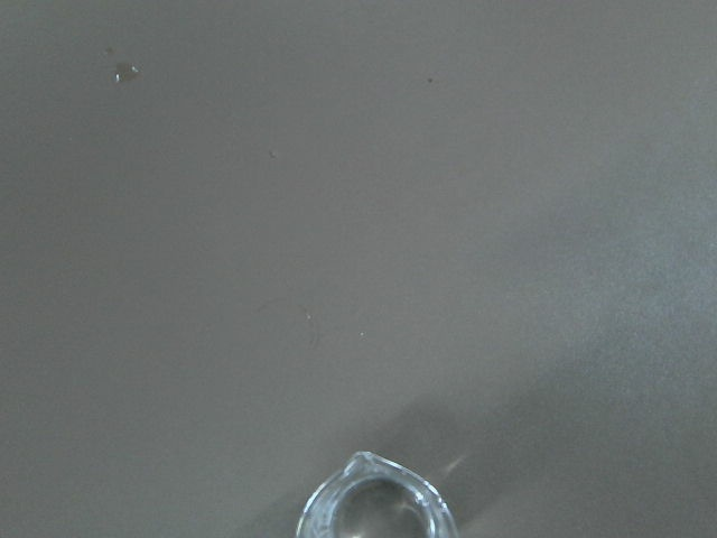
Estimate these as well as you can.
**Question:** In this picture, how far from the camera is pixel <121, 43>? Round it. Spell it out.
**Answer:** Thirty-one centimetres

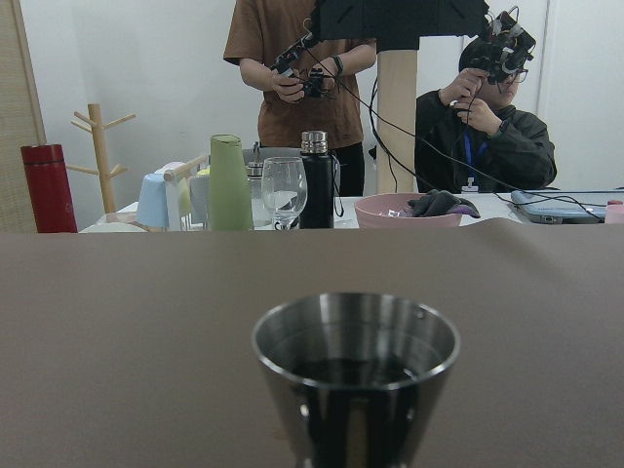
**Question:** In this picture, how far from the camera is pixel <306, 345>? Round it. Spell it out.
**Answer:** Twenty-one centimetres

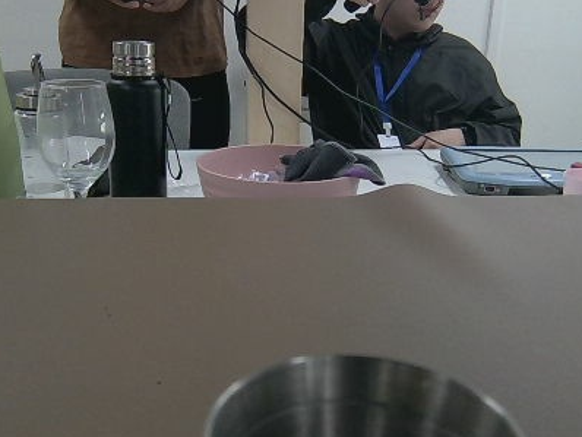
**Question:** In this picture, how far from the camera is pixel <329, 371>? Round it. Spell it out.
**Answer:** Twelve centimetres

